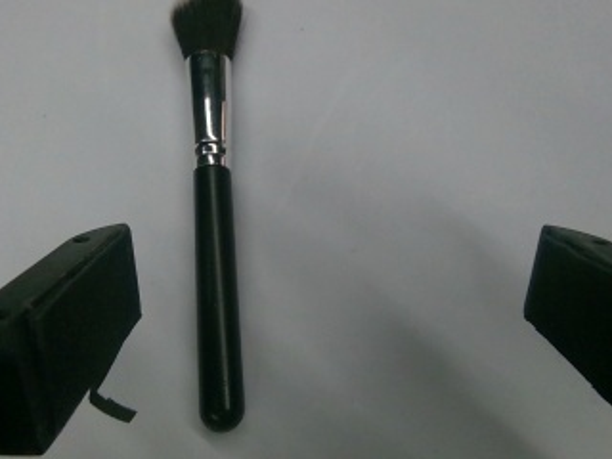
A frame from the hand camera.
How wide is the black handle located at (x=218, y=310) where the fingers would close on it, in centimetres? About 1.0 centimetres across.
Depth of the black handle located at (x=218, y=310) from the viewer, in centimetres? I'd estimate 11.1 centimetres.
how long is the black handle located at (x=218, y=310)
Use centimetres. 7.3 centimetres or so.
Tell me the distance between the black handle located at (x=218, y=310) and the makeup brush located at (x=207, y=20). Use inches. They're about 4.0 inches apart.
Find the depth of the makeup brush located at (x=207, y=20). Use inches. 5.7 inches.
